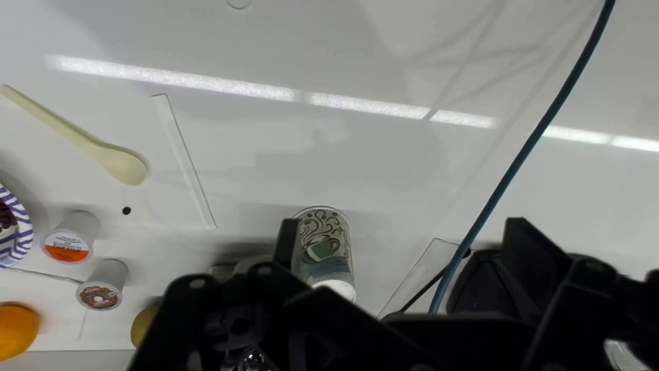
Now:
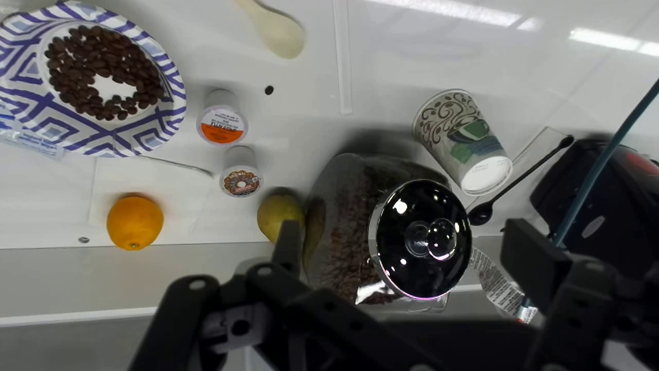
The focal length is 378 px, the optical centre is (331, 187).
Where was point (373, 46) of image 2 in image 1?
[219, 171]
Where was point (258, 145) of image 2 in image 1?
[127, 258]
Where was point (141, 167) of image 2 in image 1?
[13, 279]
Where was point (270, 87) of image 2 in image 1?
[127, 208]
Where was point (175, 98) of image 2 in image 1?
[19, 223]
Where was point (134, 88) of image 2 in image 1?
out of view
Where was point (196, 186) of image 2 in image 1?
[73, 295]
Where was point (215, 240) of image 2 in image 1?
[104, 347]
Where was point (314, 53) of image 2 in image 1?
[162, 178]
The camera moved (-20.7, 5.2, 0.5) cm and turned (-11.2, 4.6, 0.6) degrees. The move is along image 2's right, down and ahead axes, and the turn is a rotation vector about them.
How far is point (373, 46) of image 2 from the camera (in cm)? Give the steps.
Match in image 1: (219, 171)
Lens distortion: small
With the camera's turn undone = (219, 171) rotated by (11.2, -4.6, -0.6) degrees = (181, 95)
Shift in x = 181 - 373 = -192 px
Pixels from centre = 181 - 331 = -150 px
Depth = (focal length * move right - pixels from centre * move ahead) / shift = (378 * (-20.7) - (-150) * 0.5) / (-192) = (-7824.6 - (-75)) / (-192) = -7749.6 / (-192) = 40.4 cm
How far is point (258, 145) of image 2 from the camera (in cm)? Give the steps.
Match in image 1: (127, 258)
Lens distortion: small
With the camera's turn undone = (127, 258) rotated by (11.2, -4.6, -0.6) degrees = (91, 187)
Shift in x = 91 - 258 = -167 px
Pixels from centre = 91 - 331 = -240 px
Depth = (focal length * move right - pixels from centre * move ahead) / shift = (378 * (-20.7) - (-240) * 0.5) / (-167) = (-7824.6 - (-120)) / (-167) = -7704.6 / (-167) = 46.1 cm
